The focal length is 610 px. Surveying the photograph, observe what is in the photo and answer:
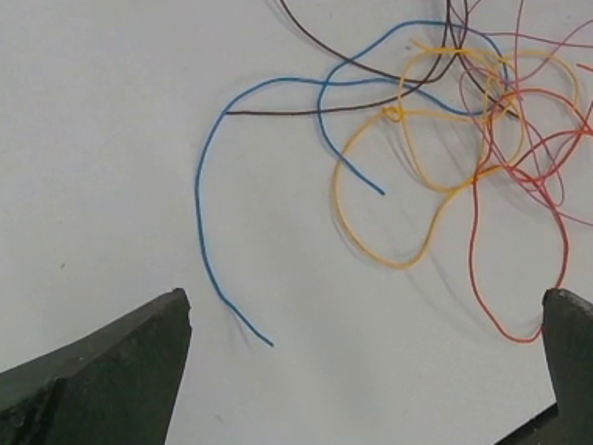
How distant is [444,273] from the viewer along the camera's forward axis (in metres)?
0.378

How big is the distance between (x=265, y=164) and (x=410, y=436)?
0.189m

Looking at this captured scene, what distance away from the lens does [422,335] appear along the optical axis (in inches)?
14.51

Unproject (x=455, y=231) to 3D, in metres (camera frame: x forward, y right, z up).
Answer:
(0.385, 0.103, -0.005)

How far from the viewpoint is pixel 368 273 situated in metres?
0.376

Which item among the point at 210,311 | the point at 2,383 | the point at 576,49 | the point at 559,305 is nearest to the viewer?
the point at 2,383

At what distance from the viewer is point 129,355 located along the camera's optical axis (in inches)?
4.62

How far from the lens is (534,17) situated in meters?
0.424

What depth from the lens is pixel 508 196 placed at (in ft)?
1.286

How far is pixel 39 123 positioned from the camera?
15.25 inches

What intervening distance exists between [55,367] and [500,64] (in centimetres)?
38.6

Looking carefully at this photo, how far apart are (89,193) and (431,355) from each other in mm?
228

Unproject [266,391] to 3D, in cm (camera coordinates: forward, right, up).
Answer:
(35.7, -1.7, -9.8)

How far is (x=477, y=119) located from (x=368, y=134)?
0.077m

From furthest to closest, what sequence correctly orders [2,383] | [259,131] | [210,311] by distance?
[259,131]
[210,311]
[2,383]

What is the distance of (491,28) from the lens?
0.420m

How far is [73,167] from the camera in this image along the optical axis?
38.2 cm

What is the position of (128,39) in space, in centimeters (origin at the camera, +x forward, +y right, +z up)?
(40.3, -10.6, 11.6)

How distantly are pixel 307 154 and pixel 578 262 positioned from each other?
19.2 cm

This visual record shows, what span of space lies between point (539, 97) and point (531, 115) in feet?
0.052

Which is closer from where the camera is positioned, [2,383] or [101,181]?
[2,383]

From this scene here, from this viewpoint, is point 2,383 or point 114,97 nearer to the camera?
point 2,383
